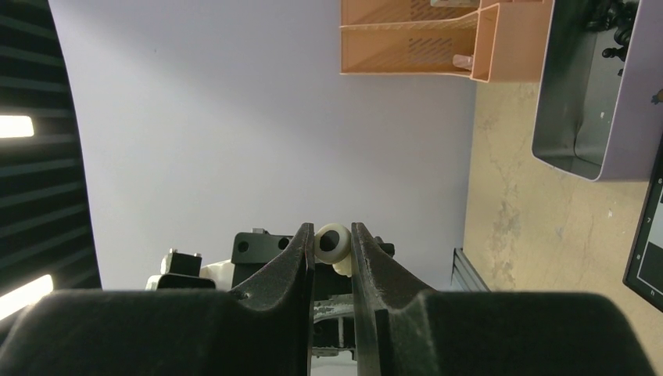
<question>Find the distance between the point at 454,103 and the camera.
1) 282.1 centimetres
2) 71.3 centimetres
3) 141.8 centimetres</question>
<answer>2)</answer>
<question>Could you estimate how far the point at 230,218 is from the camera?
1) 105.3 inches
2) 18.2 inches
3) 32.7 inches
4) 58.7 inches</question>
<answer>3)</answer>
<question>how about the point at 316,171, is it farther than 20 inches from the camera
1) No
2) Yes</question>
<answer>2)</answer>
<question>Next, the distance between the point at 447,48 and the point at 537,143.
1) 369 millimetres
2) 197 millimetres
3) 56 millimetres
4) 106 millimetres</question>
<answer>1)</answer>
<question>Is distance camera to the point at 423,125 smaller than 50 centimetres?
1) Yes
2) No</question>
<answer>2)</answer>
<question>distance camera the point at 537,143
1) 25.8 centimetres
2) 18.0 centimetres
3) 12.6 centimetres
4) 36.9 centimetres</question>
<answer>4)</answer>
